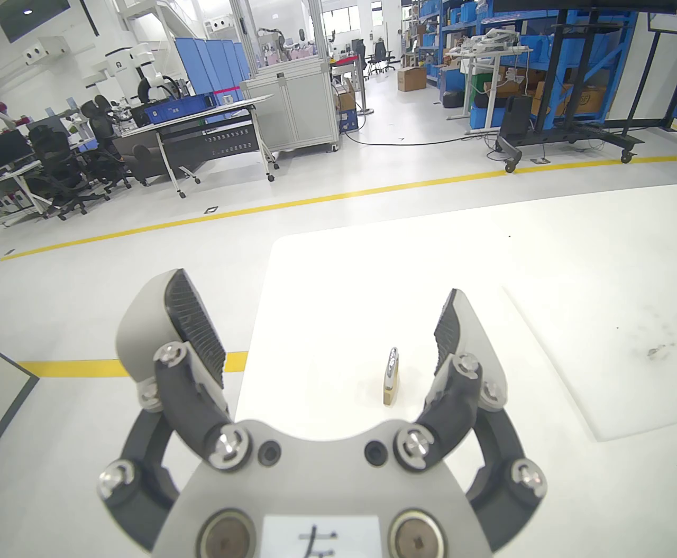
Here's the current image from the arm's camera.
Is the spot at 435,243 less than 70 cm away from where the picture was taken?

Yes.

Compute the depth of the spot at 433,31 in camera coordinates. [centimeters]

439.5

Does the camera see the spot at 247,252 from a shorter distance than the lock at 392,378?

No.

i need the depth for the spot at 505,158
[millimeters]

1995

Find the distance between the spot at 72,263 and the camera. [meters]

2.005

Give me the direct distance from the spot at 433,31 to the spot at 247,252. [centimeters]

579.4

